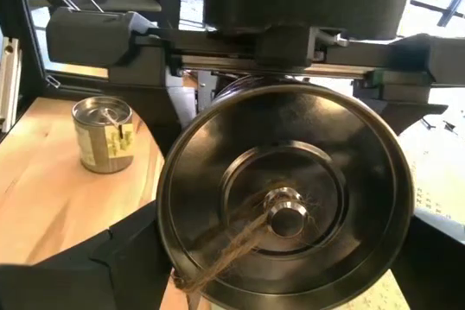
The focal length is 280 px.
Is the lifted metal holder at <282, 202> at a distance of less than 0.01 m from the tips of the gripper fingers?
No
